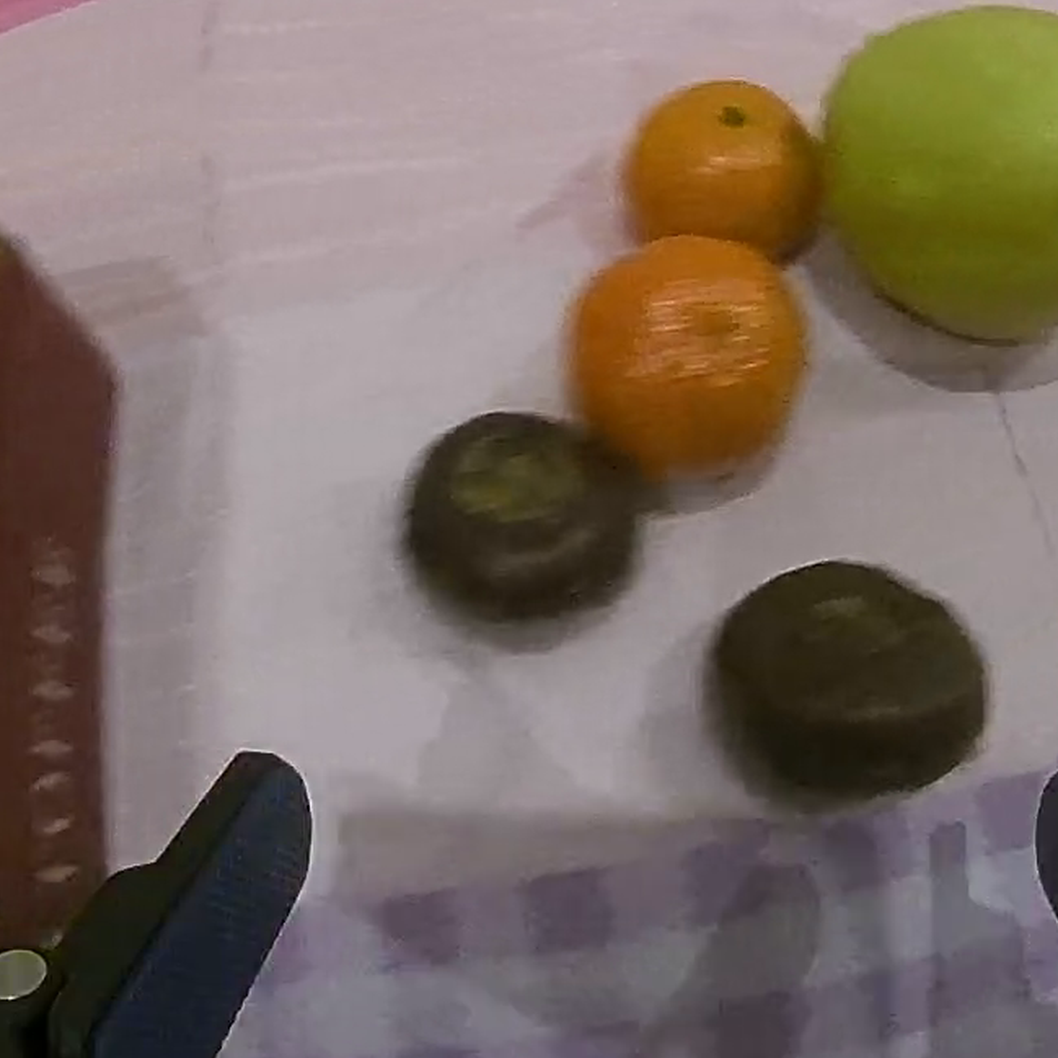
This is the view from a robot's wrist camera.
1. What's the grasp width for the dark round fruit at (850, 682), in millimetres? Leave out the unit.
39
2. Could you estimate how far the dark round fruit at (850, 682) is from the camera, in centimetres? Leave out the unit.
13.6
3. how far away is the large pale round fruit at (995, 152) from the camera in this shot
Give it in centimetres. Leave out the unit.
14.1
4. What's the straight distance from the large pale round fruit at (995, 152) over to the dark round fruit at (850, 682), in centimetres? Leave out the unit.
8.2
